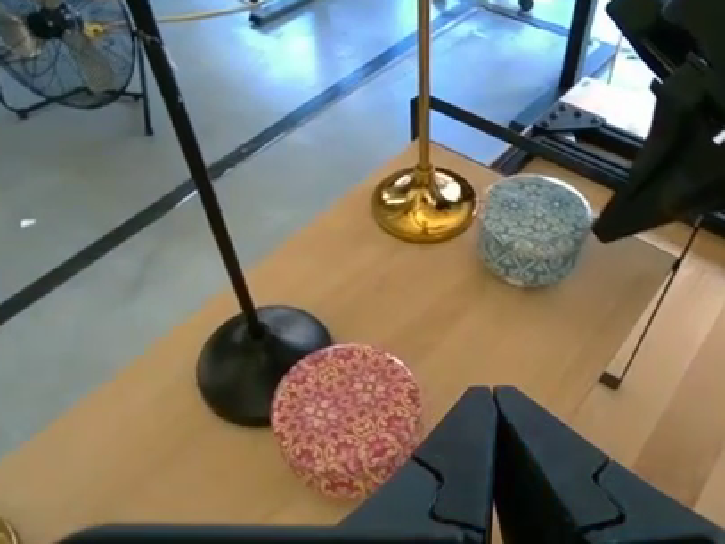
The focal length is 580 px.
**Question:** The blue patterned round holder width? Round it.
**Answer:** 5 centimetres.

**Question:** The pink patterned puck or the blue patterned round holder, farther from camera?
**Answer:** The blue patterned round holder.

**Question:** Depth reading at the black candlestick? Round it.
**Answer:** 27 centimetres.

